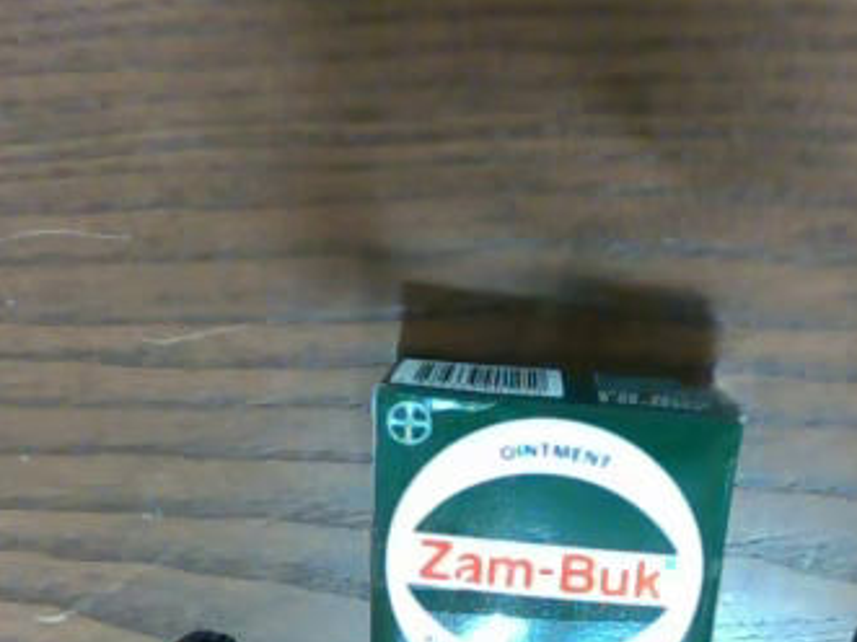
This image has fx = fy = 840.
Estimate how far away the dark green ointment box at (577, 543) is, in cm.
14.0
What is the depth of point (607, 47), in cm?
15.2
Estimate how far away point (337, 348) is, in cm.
16.7
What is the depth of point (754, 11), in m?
0.150
